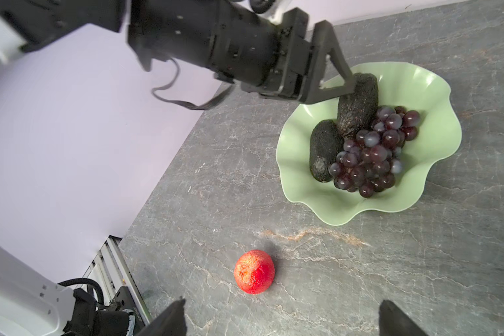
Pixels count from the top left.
> Would the fingertips undershoot the avocado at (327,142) if the gripper advanced 200 millimetres? (yes/no)
yes
> To bring the avocado to the fruit bowl at (411,87), should the robot move it toward the left or the right side of the image?
right
> Relative to the photo, should the fruit bowl at (411,87) be pushed down or up so it arrives at the avocado?
down
